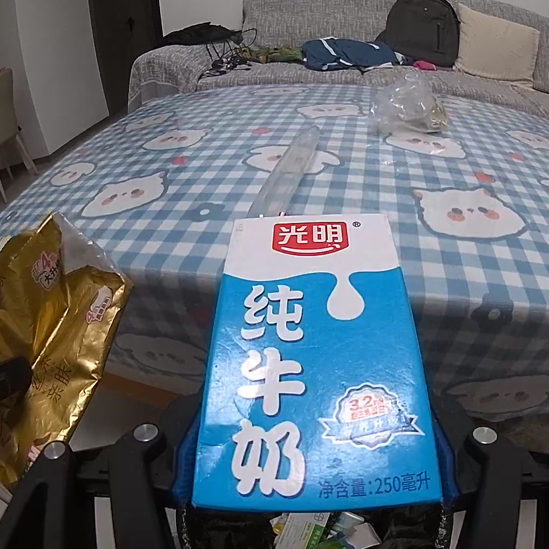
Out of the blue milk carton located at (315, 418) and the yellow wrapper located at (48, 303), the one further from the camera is the yellow wrapper.
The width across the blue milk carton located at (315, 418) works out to 6.1cm.
